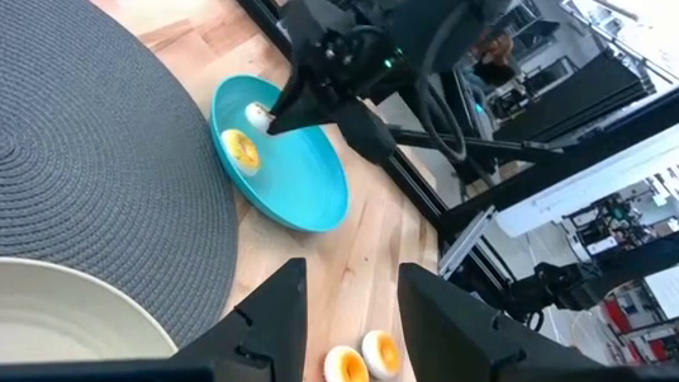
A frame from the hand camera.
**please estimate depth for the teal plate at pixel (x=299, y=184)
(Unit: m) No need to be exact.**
0.48 metres

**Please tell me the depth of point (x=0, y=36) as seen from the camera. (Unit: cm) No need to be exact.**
28 centimetres

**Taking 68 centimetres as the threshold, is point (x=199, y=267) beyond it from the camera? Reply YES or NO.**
NO

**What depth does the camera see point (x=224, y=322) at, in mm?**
68 millimetres

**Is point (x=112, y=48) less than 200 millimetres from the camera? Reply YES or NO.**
NO

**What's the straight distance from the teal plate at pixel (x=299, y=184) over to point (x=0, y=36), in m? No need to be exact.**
0.29 metres

